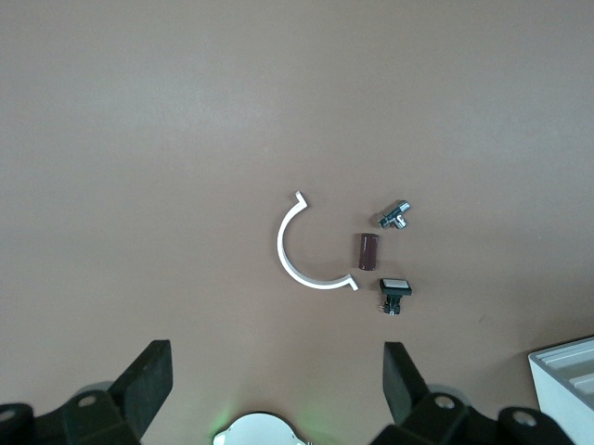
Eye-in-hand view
please estimate depth for the surface at (480,359)
Report lengths in inches. Roughly is fine. Digits only.
27
In this image, is the table @ (277,380) over 56 inches away from the camera? Reply YES or NO.
NO
How far apart are the surface at (560,356) and the table @ (277,380) in real space, point to point? Report lengths in inches. Roughly is fine. Digits only.
20
Depth estimate for the surface at (351,370), please. Report lengths in inches. Roughly is fine. Digits only.
27
Estimate the real-world distance between the surface at (204,165) and the surface at (351,370). Report lengths in inches. Roughly is fine. Digits only.
18
